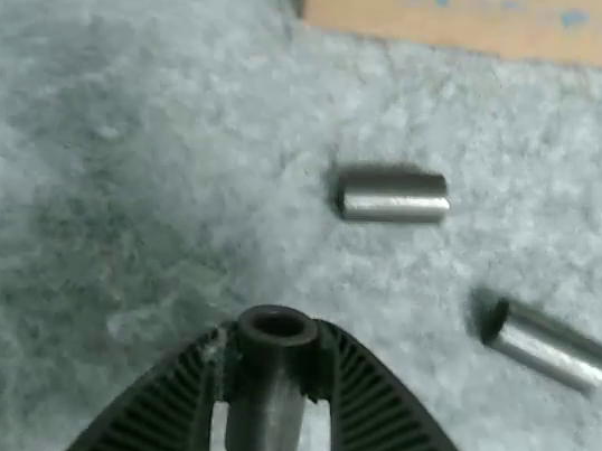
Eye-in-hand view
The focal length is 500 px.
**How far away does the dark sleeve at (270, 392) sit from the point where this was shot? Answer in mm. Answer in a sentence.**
The dark sleeve at (270, 392) lies at roughly 112 mm from the camera.

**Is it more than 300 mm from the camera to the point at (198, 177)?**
No.

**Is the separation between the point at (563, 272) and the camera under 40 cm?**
Yes.

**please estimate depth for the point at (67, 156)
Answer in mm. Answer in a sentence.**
Relative to the camera, the point at (67, 156) sits at a depth of 178 mm.

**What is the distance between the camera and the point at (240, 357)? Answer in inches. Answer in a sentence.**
The point at (240, 357) lies at roughly 4.5 in from the camera.

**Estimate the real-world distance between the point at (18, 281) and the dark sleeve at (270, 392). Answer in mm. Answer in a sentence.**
The straight-line distance between the point at (18, 281) and the dark sleeve at (270, 392) is 102 mm.

